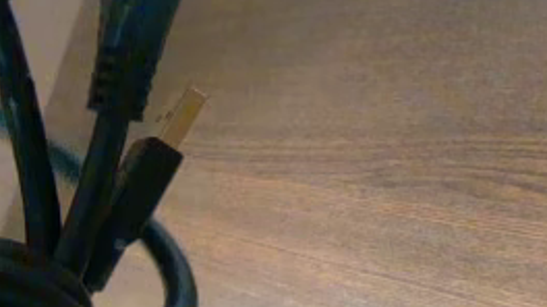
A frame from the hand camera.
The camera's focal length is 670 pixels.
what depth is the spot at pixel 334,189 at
About 0.514m from the camera.
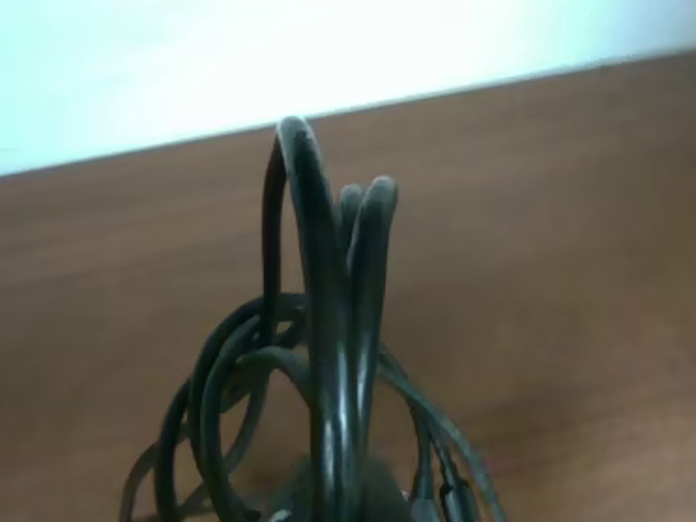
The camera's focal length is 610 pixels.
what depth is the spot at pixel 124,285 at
About 0.523m from the camera.
